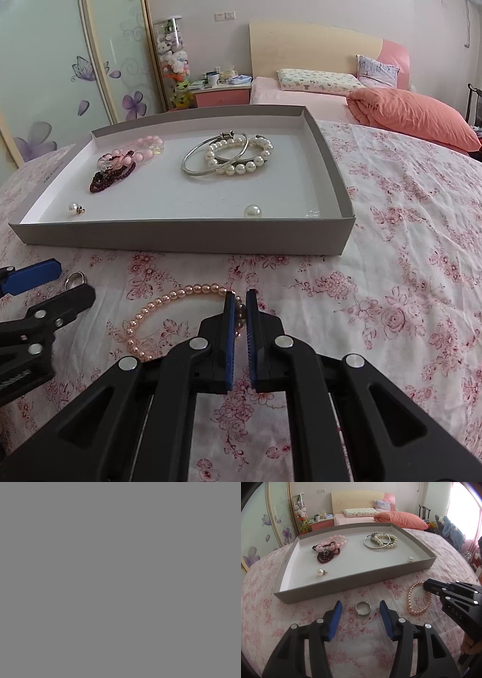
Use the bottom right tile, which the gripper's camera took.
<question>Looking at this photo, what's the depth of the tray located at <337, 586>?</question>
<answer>12.2 centimeters or so.</answer>
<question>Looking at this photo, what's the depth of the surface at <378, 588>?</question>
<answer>14.2 centimeters or so.</answer>
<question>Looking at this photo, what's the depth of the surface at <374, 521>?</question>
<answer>121.3 centimeters or so.</answer>
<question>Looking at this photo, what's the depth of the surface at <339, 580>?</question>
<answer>11.3 centimeters or so.</answer>
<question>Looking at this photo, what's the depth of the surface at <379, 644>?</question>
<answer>9.2 centimeters or so.</answer>
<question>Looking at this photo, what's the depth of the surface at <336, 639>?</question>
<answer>9.5 centimeters or so.</answer>
